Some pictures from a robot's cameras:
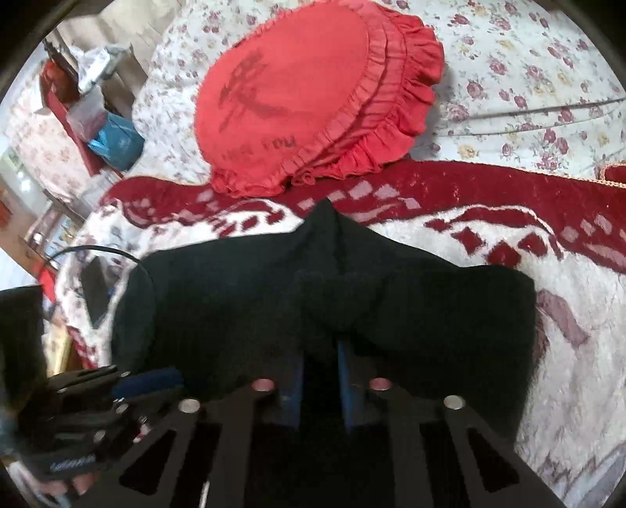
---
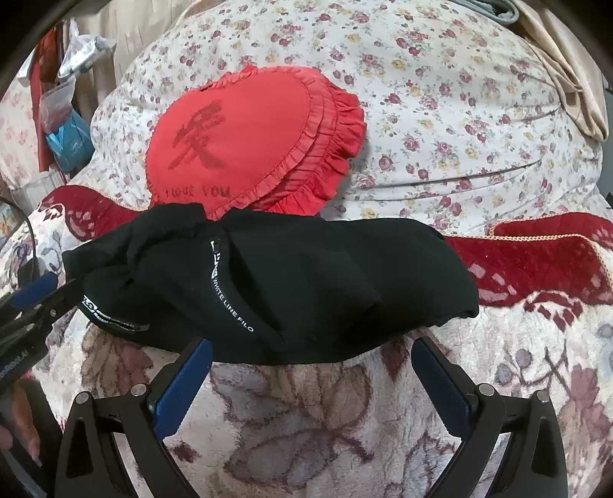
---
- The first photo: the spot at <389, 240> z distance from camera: 15.3 centimeters.
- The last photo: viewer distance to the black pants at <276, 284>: 21.3 centimeters.
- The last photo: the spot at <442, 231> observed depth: 36.4 centimeters.
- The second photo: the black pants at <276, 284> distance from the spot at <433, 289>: 13.6 centimeters.
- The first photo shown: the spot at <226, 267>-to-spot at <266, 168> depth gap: 10.0 centimeters.
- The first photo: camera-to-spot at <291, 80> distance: 21.5 centimeters.
